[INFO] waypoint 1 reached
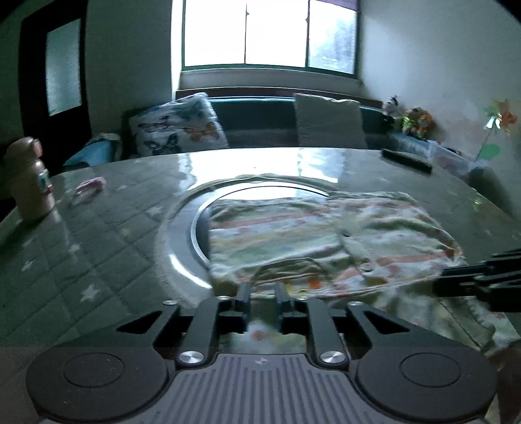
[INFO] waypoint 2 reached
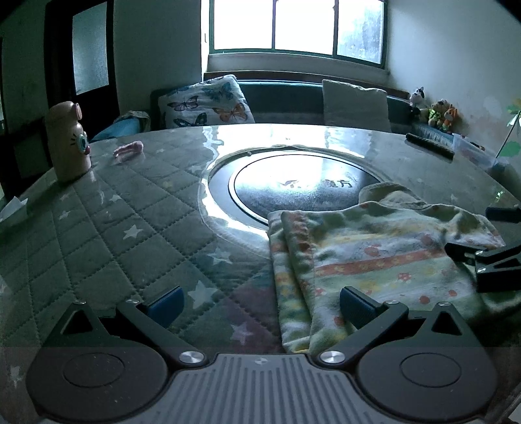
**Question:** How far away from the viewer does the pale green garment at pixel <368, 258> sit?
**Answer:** ~188 millimetres

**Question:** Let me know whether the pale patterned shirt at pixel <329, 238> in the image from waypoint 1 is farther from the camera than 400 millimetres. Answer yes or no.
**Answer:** no

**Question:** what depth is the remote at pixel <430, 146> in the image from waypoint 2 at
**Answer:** ~558 millimetres

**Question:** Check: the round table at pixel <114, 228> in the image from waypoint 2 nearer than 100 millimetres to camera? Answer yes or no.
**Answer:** no

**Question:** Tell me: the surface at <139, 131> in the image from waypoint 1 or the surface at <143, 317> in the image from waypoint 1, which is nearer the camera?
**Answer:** the surface at <143, 317> in the image from waypoint 1

